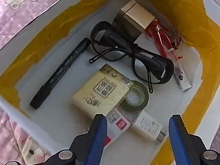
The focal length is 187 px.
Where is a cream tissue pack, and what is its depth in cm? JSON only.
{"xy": [101, 93], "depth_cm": 24.4}
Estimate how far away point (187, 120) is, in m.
0.266
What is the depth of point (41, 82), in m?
0.245
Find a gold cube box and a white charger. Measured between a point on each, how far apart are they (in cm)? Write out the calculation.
Gold cube box: at (137, 17), depth ≈ 29.4 cm
White charger: at (148, 129), depth ≈ 26.6 cm
Gap in the image plane ≈ 17.4 cm
Depth gap = 29.4 − 26.6 = 2.8 cm
Straight-line distance = √(gap in the image plane² + depth gap²) = √(17.4² + 2.8²) = 17.6 cm
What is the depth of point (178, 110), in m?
0.315
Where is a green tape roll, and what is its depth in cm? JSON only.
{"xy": [137, 97], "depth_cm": 29.3}
